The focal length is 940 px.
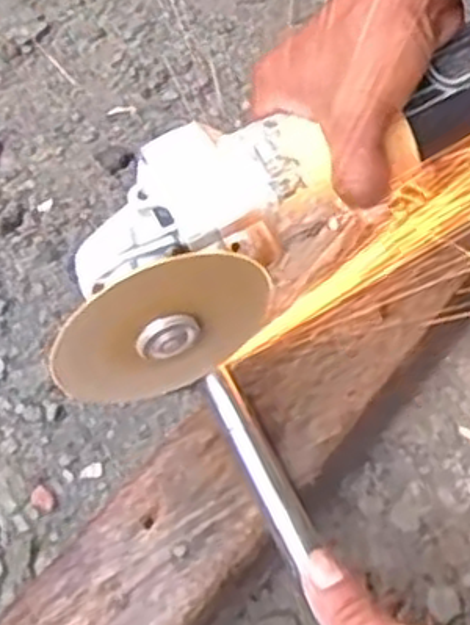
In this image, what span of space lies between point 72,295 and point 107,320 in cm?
23.9

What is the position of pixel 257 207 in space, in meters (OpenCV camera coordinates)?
(0.011, -0.049, 0.433)

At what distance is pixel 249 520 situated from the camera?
474mm

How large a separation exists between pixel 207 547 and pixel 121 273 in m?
0.14

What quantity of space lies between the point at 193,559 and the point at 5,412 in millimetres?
186

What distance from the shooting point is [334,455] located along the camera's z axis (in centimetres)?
48.9

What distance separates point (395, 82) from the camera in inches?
16.44

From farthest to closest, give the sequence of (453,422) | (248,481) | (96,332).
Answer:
(453,422) > (248,481) > (96,332)

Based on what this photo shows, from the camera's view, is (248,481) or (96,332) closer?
(96,332)

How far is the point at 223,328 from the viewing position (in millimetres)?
455

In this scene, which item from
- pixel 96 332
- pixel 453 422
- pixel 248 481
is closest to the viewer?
pixel 96 332

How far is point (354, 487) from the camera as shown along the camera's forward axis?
53.9 centimetres

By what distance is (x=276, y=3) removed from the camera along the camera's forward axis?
75.7 centimetres

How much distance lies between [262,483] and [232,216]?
0.13m

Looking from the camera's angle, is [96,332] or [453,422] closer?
[96,332]

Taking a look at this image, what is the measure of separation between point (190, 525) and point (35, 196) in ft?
1.01

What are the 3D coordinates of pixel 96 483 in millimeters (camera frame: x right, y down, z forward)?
(-80, 97, 573)

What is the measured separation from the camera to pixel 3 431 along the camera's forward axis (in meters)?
0.59

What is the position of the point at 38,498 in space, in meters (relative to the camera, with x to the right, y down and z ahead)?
(-0.112, 0.105, 0.570)

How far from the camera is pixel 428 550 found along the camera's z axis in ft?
1.71

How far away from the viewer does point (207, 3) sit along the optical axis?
2.542ft
